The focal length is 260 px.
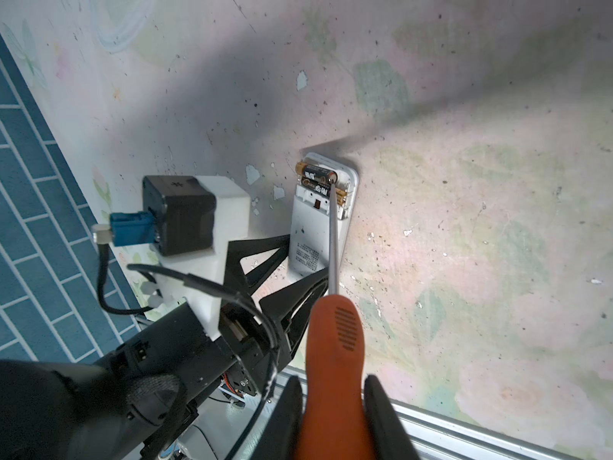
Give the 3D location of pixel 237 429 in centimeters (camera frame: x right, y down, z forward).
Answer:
(-15.0, 41.3, 57.3)

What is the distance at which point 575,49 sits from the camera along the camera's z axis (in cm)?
11.8

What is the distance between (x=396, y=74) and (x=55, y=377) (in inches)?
8.79

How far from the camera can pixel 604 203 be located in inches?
5.01

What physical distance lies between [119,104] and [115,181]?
5.41 inches

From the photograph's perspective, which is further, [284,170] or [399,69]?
[284,170]

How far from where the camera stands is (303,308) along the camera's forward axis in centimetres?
21.9

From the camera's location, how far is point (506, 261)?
0.538ft

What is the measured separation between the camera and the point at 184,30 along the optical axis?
10.20 inches

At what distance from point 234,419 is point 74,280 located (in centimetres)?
43.9

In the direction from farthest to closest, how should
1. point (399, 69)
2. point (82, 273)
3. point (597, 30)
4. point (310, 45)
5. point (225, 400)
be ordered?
point (82, 273), point (225, 400), point (310, 45), point (399, 69), point (597, 30)

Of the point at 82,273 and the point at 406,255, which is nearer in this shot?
the point at 406,255

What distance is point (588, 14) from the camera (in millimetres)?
113

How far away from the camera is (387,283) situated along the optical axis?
0.225m

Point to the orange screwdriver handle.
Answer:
(334, 342)

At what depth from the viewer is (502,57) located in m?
0.135

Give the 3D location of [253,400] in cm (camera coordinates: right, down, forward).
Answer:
(-9.2, 28.7, 46.5)
